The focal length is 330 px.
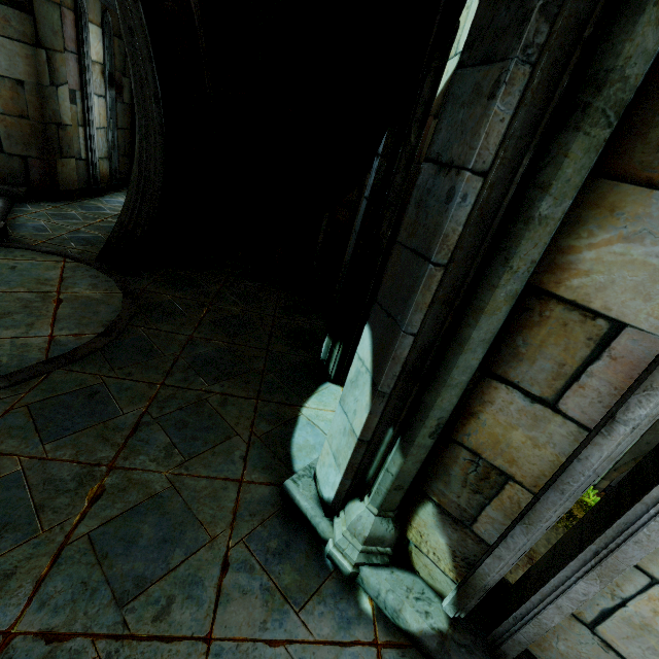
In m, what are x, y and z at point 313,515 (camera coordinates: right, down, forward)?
(-0.11, 1.32, 2.34)

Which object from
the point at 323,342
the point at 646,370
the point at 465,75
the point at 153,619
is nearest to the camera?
the point at 646,370

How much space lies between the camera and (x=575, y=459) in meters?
1.39

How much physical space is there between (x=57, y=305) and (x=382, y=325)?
4.10 m

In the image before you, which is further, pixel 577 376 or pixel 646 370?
pixel 577 376

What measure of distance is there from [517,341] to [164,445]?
2.64m

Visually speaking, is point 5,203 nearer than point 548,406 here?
No

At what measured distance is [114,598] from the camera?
5.88ft

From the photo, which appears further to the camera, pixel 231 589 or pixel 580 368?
pixel 231 589

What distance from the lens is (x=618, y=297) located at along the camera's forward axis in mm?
1229

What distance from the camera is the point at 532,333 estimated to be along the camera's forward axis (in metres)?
1.43

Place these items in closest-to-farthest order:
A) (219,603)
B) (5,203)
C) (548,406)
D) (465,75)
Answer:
(465,75)
(548,406)
(219,603)
(5,203)

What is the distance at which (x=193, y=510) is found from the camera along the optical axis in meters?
2.29

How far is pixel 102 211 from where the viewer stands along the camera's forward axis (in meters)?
7.15

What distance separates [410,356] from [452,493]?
2.83ft

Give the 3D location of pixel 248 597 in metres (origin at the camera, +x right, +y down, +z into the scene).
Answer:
(-0.48, 1.58, 1.95)

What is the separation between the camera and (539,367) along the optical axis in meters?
1.45

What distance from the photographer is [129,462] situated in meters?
2.47

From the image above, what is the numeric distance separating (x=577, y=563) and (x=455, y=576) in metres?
0.71

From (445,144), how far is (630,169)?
652 mm

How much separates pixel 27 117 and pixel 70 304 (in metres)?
4.83

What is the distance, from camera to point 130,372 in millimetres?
3268

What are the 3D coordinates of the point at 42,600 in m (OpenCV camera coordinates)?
(-1.49, 1.41, 1.71)
